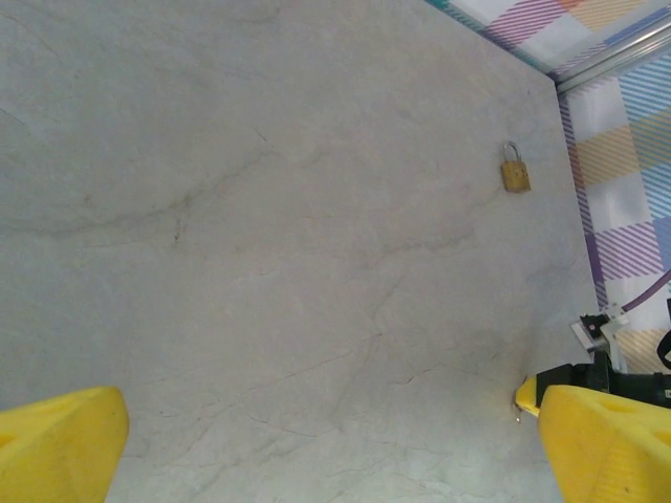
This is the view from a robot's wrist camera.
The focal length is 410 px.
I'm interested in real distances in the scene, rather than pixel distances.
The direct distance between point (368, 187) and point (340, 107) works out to 3.3 in.
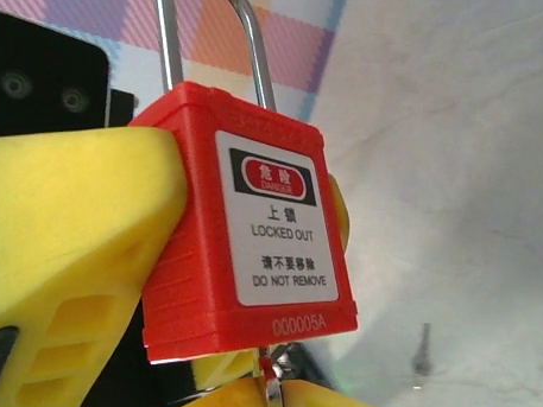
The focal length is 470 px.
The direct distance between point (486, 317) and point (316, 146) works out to 11.7 in.
